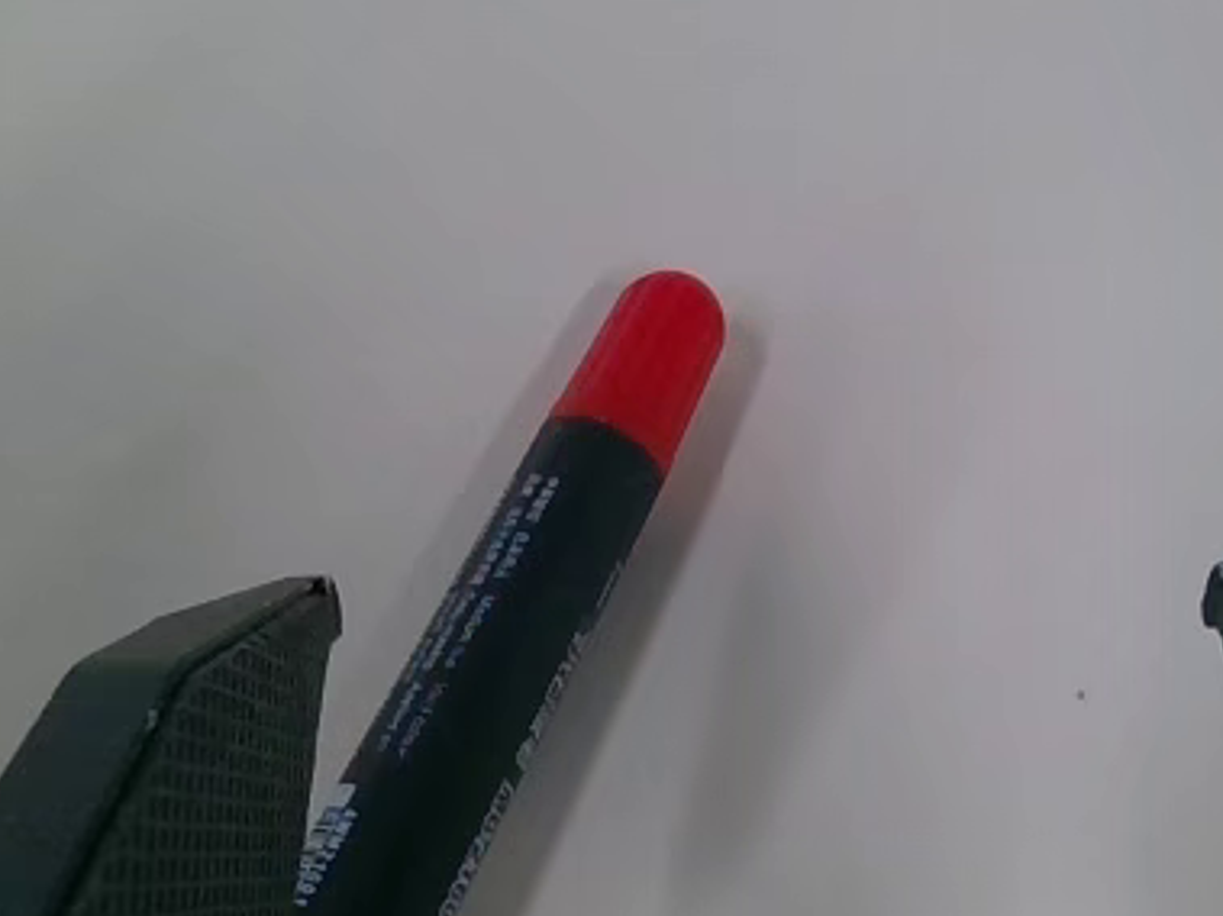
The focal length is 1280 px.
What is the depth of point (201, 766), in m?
0.074
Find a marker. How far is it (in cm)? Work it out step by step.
Location: (495, 704)
Endpoints: (387, 698), (524, 764)
Apparent size = sqrt((524 - 387)^2 + (764 - 698)^2) = 152 px
Real size: about 1.8 cm
Distance = focal length * real size / apparent size = 1280 * 1.8 / 152 = 15.2 cm
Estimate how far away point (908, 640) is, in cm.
16.6
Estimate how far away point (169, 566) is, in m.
0.167
